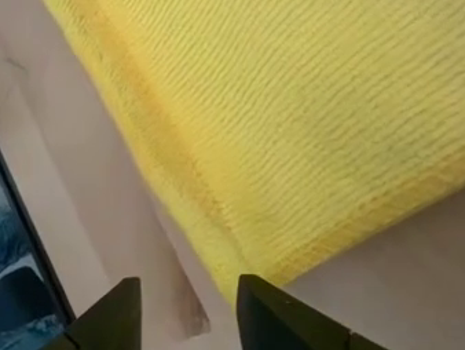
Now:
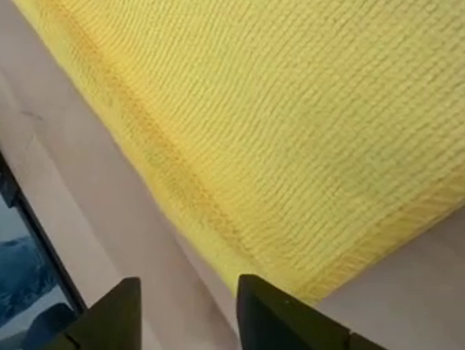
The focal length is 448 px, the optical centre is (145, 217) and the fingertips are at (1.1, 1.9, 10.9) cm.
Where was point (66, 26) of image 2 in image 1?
out of view
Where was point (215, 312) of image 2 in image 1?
[183, 283]
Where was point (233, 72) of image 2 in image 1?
[233, 37]
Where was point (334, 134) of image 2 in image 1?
[329, 111]
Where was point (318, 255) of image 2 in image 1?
[295, 234]
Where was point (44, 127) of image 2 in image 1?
[26, 77]
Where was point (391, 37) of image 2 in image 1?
[400, 17]
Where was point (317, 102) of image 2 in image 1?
[316, 77]
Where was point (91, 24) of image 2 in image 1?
out of view
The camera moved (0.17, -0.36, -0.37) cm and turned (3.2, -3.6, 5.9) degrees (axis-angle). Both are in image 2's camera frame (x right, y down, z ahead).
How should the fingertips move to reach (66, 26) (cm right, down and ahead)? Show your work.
Same point in image 1: out of view, so can't triangulate
Depth by eye ≈ 17.5 cm
Right of the camera = (x - centre x) * depth / focal length = (66 - 145) * 17.5 / 448 = -3.1 cm
Down from the camera = (y - centre y) * depth / focal length = (26 - 217) * 17.5 / 448 = -7.5 cm
From the fingertips = (right, down, depth) - fingertips = (-3.1, -7.5, 17.5) - (1.1, 1.9, 10.9) = (-4.2, -9.4, 6.6) cm
Would closing now pinch that exact spot? no
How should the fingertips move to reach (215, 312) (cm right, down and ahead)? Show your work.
Same point in image 1: (183, 283)
Lens distortion: small
Corrected for the turn = (183, 283) rotated by (-3.2, 3.6, -5.9) degrees = (220, 304)
Shift in y = 304 - 312 = -8 px, too small to triangulate
Depth by eye ≈ 16.4 cm
Right of the camera = (x - centre x) * depth / focal length = (215 - 145) * 16.4 / 448 = 2.6 cm
Down from the camera = (y - centre y) * depth / focal length = (312 - 217) * 16.4 / 448 = 3.5 cm
From the fingertips = (right, down, depth) - fingertips = (2.6, 3.5, 16.4) - (1.1, 1.9, 10.9) = (1.5, 1.6, 5.5) cm
Would closing now pinch that exact spot? no
